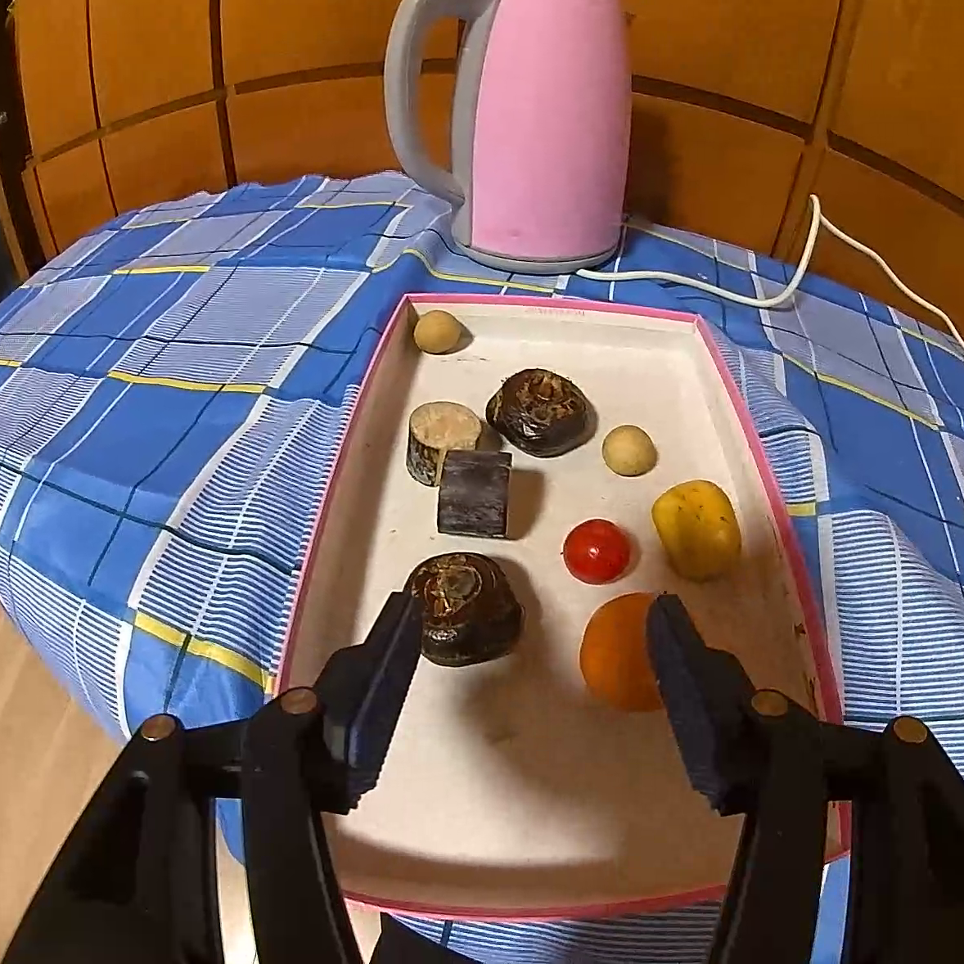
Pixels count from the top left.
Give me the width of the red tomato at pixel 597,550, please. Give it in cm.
Roughly 2.9 centimetres.

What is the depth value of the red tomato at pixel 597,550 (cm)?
Maybe 18.9 centimetres.

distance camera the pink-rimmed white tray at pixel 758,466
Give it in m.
0.221 metres from the camera.

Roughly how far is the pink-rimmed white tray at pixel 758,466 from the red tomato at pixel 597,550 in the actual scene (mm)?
Estimated: 93 millimetres.

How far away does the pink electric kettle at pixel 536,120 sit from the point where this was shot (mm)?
287 millimetres or so.

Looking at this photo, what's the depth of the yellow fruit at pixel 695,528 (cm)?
The depth is 20.1 centimetres.

